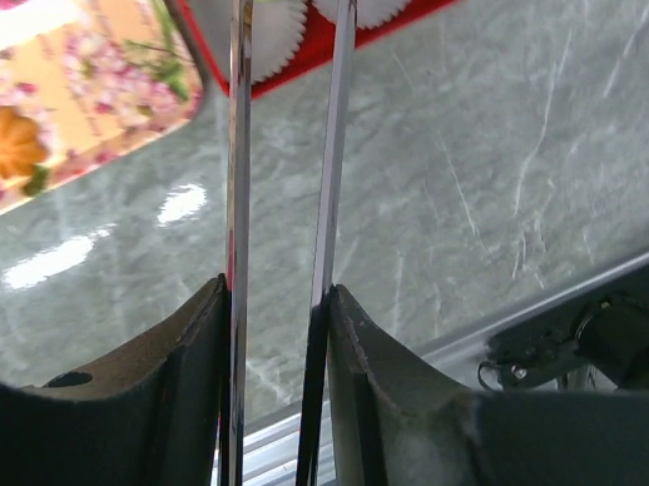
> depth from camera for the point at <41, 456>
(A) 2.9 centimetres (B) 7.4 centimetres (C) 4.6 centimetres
C
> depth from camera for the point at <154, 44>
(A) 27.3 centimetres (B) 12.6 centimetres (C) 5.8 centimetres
A
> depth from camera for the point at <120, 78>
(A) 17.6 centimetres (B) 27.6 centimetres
B
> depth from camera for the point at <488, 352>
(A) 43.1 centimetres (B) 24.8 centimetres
A
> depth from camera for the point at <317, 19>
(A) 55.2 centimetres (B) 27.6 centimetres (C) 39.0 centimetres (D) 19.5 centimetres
B
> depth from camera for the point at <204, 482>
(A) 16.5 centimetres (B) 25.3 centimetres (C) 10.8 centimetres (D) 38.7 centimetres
C
